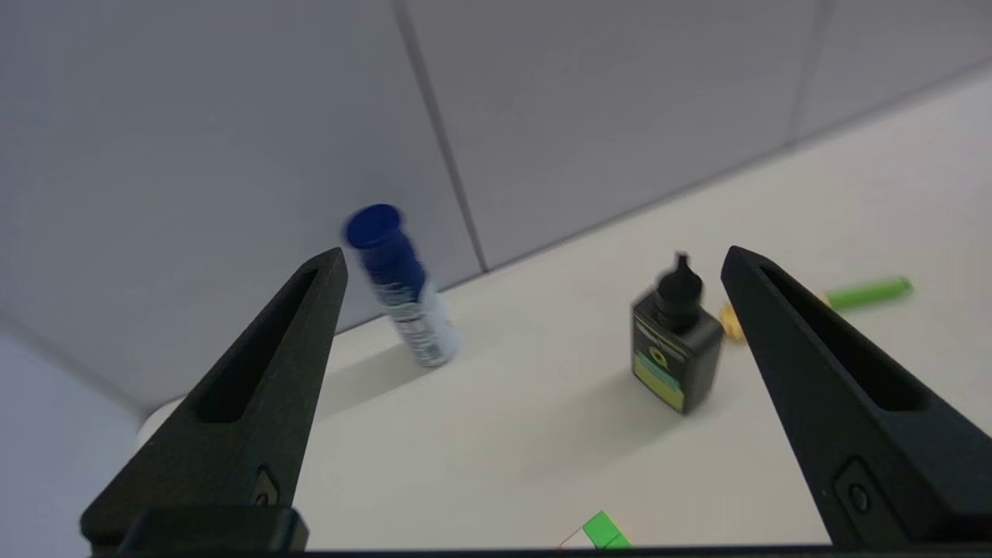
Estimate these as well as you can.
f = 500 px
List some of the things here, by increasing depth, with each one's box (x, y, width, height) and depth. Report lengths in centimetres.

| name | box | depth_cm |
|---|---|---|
| black bottle | [632, 253, 91, 160] | 36.4 |
| blue and white bottle | [345, 204, 113, 163] | 40.9 |
| green and yellow tool | [720, 276, 193, 67] | 45.8 |

